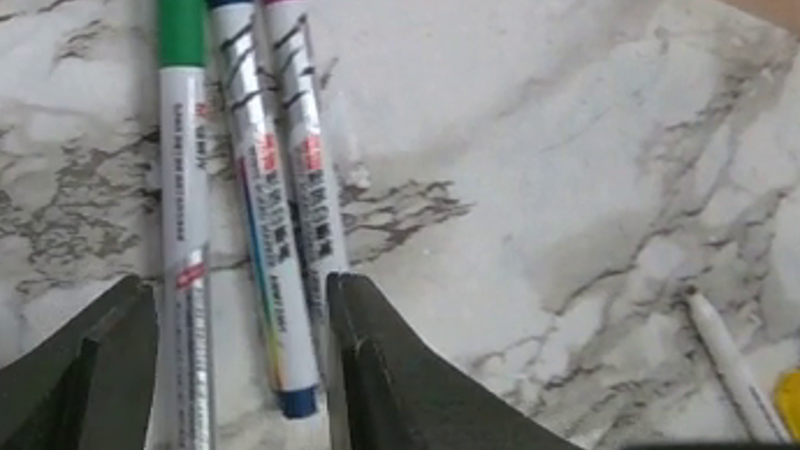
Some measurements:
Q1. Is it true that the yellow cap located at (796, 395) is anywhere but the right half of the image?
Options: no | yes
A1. no

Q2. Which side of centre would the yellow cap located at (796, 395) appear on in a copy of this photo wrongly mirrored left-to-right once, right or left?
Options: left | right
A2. left

